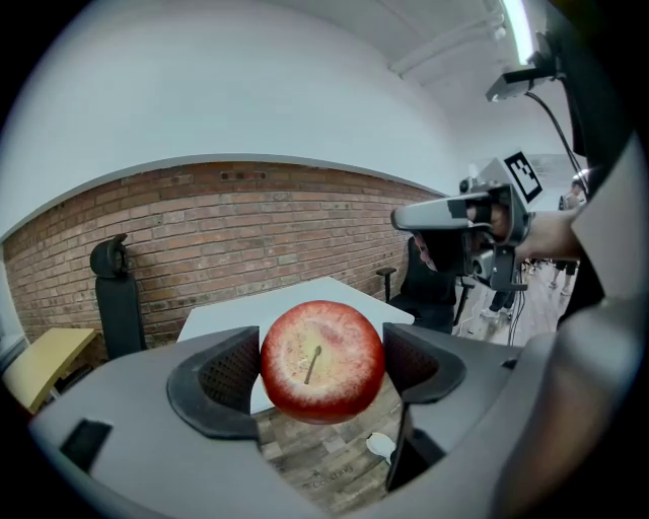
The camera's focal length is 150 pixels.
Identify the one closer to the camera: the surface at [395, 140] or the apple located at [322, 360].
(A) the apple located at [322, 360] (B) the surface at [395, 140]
(A) the apple located at [322, 360]
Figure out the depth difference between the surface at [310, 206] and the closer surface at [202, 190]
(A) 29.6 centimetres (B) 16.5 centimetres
(A) 29.6 centimetres
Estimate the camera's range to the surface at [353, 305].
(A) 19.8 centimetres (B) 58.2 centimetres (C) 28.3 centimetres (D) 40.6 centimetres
(B) 58.2 centimetres
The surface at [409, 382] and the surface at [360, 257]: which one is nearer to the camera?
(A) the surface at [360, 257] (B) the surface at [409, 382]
(B) the surface at [409, 382]
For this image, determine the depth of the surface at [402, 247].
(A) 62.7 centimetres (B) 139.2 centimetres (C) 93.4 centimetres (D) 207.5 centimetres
(B) 139.2 centimetres
